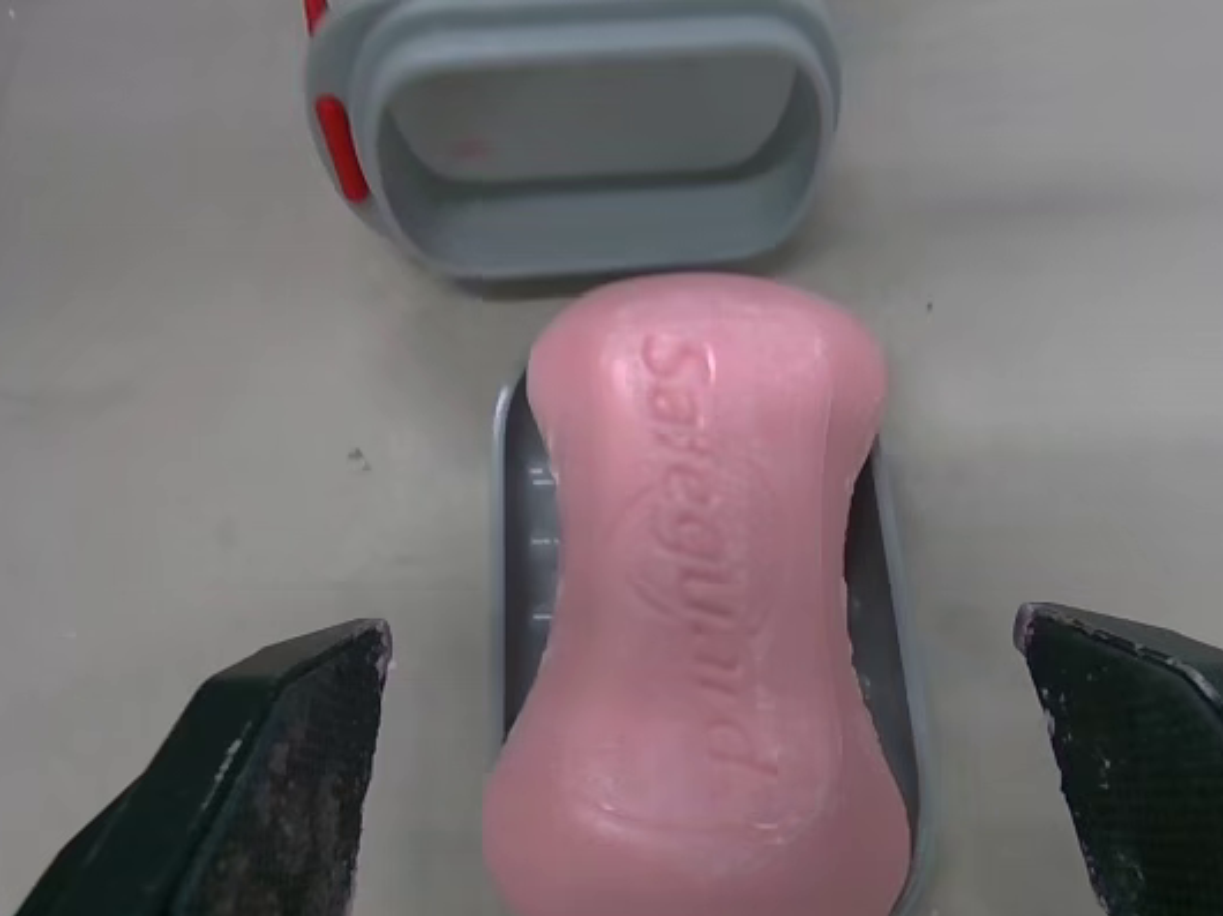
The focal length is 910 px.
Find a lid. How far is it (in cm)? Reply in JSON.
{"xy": [688, 171], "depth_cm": 14.7}
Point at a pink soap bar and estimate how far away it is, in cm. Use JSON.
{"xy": [700, 817], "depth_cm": 9.9}
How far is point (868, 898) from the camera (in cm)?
9.9
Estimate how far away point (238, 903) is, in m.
0.062
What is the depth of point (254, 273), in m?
0.160
